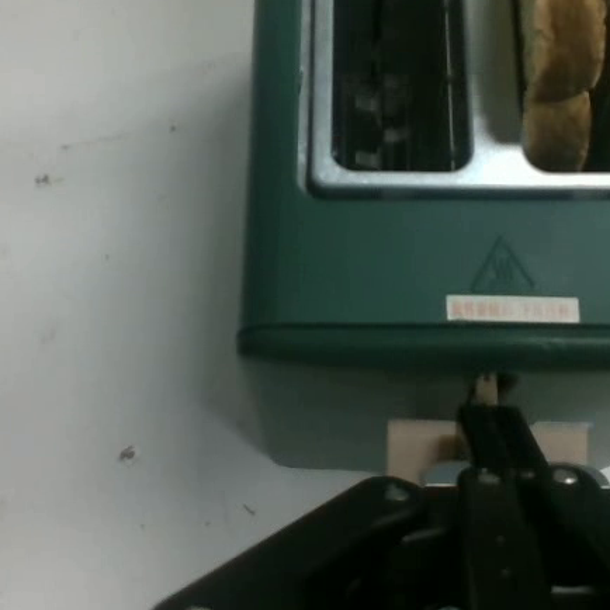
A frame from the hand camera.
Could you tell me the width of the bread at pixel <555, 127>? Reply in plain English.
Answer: Side to side, the width of the bread at pixel <555, 127> is about 1.6 cm.
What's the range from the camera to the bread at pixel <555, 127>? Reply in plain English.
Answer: Along the camera's viewing axis, the bread at pixel <555, 127> is 20.6 cm out.
